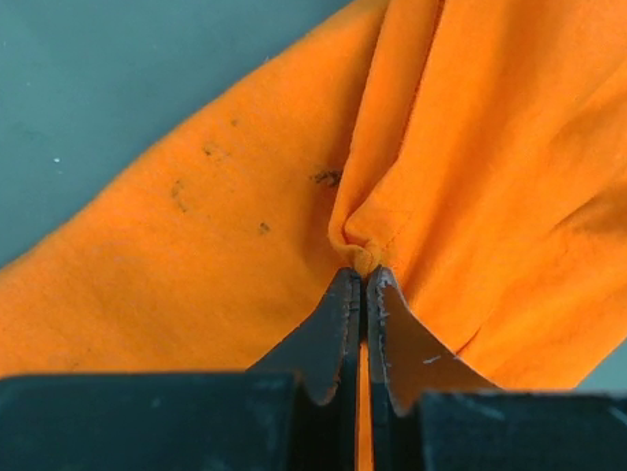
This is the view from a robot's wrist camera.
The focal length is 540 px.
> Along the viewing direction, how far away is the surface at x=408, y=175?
15.4 cm.
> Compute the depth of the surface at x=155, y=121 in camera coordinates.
18.2 cm.
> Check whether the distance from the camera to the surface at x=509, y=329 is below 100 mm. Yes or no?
No.
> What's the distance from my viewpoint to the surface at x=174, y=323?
16.1 cm.
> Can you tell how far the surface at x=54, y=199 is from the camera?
17.8 cm.
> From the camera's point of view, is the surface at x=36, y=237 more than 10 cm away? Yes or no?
Yes.
